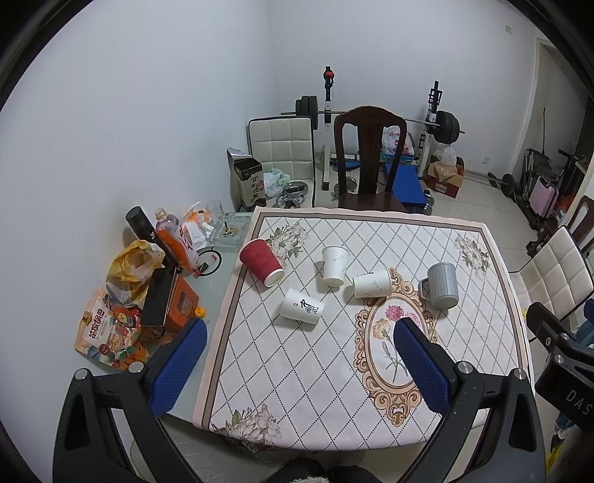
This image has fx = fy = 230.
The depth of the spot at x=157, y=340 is 19.8 in.
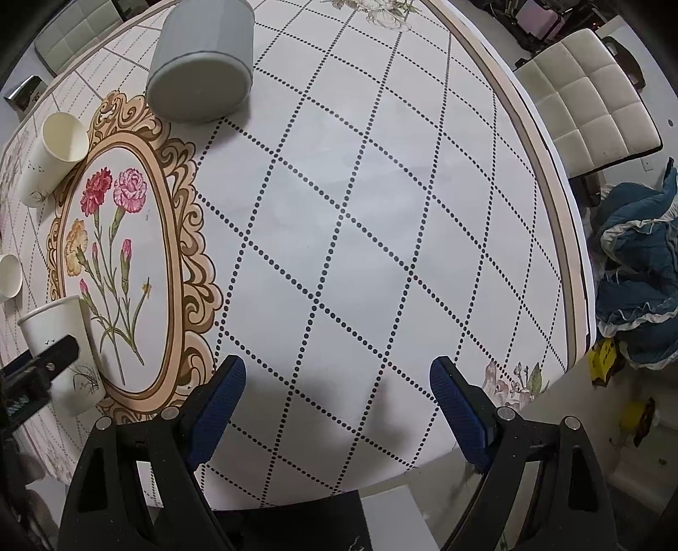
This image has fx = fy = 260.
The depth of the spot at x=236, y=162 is 6.4 in.
